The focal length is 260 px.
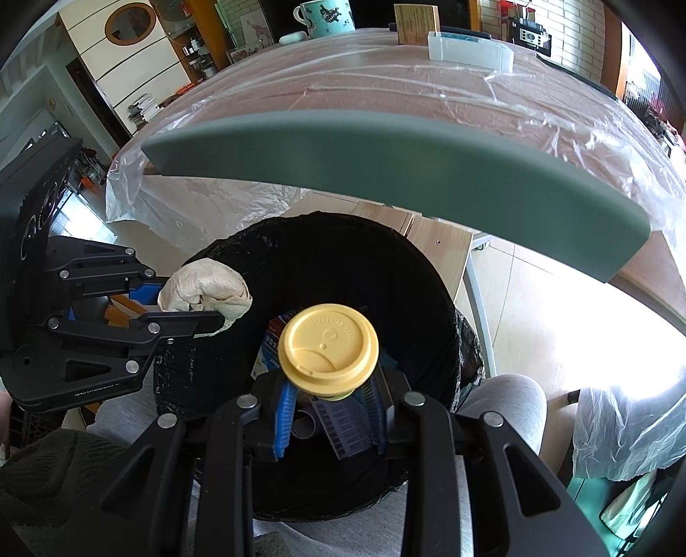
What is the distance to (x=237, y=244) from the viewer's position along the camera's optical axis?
22.8 centimetres

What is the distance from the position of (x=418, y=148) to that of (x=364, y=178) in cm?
2.8

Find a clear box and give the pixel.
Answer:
(469, 51)

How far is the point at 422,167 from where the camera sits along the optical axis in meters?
0.079

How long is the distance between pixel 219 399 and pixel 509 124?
320mm

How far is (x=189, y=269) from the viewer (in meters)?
0.138

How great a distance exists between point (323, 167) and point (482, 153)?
0.063 metres

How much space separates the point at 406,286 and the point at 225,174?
0.147 metres

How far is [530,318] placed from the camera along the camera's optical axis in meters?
0.762

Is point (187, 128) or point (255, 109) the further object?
point (255, 109)

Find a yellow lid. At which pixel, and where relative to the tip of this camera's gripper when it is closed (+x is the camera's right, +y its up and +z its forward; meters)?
(327, 349), offset (-0.002, 0.015, -0.039)

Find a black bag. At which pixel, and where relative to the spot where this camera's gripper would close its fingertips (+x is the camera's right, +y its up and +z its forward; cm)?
(240, 256), offset (-8.5, 6.6, 10.9)

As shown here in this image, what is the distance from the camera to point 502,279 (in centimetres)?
85.4

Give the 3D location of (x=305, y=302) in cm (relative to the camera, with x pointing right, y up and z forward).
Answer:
(-2.9, -1.7, 30.7)

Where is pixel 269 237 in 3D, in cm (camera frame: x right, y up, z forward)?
(-5.5, 4.7, 23.3)

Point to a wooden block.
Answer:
(416, 17)

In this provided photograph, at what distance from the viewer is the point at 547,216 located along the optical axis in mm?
64

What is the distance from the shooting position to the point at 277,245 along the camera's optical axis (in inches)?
9.46

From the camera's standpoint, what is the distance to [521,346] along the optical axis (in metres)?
0.730

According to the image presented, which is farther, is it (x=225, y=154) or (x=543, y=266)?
(x=543, y=266)

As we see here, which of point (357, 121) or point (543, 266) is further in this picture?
point (543, 266)

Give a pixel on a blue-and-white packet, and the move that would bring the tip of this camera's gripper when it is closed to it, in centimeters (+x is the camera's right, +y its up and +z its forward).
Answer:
[268, 347], offset (-7.0, -3.1, 15.9)

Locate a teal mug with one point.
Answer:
(327, 16)
